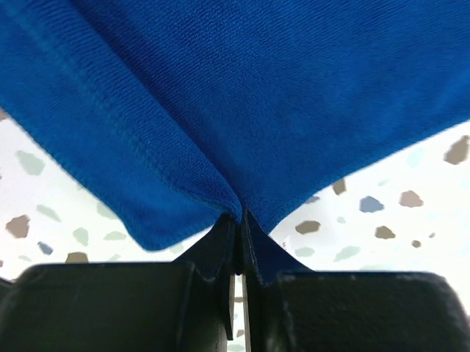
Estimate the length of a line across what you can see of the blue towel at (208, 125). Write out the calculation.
Actual size ≈ 20.4 cm
Edges: (21, 125), (452, 125)
Size in pixels = 452 - 21 = 431 px
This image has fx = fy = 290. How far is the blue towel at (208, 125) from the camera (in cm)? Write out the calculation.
Distance from the camera = focal length · actual size / size in pixels = 290 · 20.4 / 431 = 13.7 cm
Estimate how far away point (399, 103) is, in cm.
14.0
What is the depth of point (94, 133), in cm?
12.7
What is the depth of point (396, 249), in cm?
21.3
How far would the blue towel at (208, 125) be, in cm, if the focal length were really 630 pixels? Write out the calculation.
Distance from the camera = focal length · actual size / size in pixels = 630 · 20.4 / 431 = 29.8 cm
